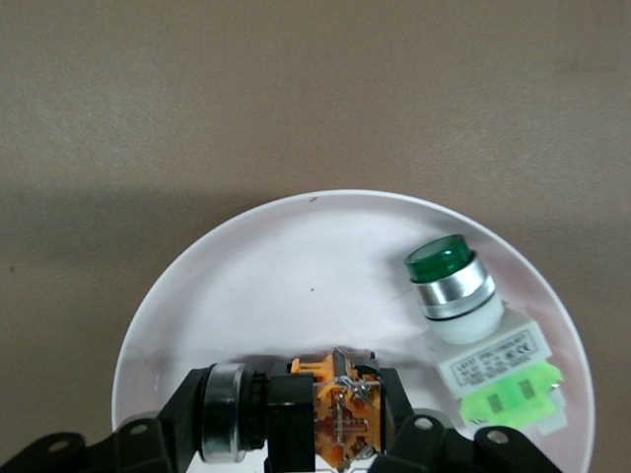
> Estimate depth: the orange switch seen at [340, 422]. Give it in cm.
about 13.0 cm
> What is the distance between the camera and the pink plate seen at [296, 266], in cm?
about 15.5 cm
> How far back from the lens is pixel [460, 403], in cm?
about 13.3 cm
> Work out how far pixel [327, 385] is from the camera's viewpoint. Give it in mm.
about 131 mm
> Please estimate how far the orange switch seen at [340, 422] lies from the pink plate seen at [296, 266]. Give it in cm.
about 6.0 cm
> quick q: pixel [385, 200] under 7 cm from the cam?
no
